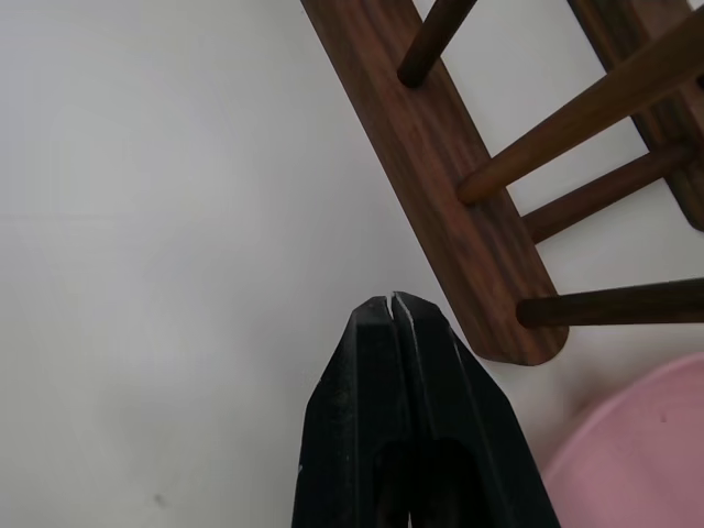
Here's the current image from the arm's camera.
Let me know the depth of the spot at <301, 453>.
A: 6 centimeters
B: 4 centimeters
A: 6 centimeters
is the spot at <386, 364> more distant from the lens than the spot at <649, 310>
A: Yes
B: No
B: No
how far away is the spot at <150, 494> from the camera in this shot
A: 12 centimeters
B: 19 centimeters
A: 12 centimeters
